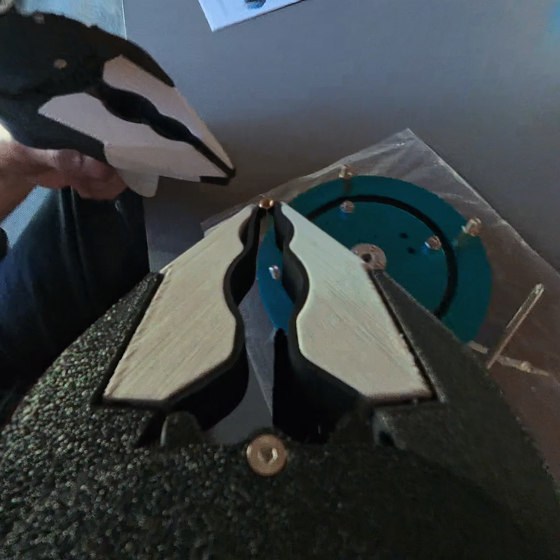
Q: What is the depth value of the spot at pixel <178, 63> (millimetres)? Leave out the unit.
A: 324
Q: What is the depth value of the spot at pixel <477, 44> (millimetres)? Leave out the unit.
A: 276
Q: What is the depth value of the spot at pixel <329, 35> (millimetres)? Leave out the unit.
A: 310
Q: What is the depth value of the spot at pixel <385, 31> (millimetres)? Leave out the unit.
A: 300
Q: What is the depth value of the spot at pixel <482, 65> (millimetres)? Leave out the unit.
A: 264
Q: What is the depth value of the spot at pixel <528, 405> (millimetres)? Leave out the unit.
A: 170
